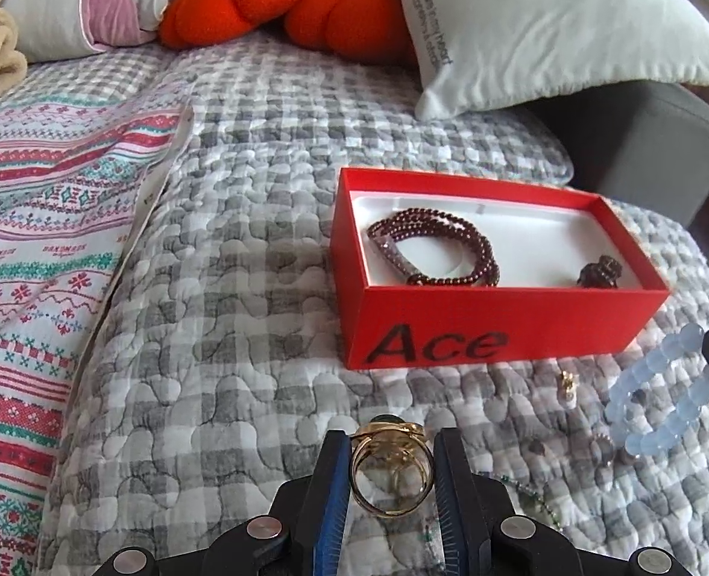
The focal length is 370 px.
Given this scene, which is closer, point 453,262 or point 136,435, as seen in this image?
point 136,435

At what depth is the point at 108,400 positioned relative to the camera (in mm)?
190

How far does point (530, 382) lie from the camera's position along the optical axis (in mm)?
225

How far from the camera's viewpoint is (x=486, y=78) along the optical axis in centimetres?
42.7

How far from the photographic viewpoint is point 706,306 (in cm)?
30.2

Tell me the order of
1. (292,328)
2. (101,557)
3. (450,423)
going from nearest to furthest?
(101,557)
(450,423)
(292,328)

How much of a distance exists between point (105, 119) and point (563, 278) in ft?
1.65

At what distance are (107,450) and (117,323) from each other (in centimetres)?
7.9

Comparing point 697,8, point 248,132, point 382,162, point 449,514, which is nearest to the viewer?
point 449,514

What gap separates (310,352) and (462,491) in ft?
0.46

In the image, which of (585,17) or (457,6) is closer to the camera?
(585,17)

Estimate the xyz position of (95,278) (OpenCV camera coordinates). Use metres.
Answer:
(-0.182, -0.010, 0.274)

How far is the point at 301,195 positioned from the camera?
308 mm

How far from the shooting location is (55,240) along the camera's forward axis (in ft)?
1.01

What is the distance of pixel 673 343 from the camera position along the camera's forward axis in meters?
0.16

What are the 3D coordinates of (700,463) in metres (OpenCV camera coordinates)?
(0.205, 0.102, 0.191)

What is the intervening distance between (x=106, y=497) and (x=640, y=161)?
21.73 inches

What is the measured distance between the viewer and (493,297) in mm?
189

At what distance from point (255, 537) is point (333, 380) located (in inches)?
5.42

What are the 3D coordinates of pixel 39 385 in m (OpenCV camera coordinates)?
(-0.204, 0.057, 0.229)

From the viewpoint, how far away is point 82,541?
0.457 ft

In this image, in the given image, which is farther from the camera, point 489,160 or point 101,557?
point 489,160

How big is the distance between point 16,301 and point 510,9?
21.04 inches
